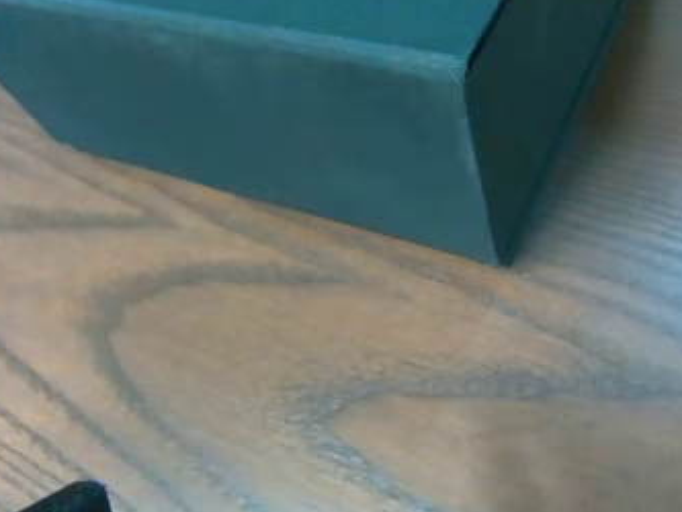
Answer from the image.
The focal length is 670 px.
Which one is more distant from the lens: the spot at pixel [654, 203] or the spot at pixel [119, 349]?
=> the spot at pixel [119, 349]
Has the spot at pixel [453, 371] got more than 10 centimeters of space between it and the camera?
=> yes
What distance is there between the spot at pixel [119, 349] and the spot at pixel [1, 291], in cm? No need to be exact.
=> 7 centimeters
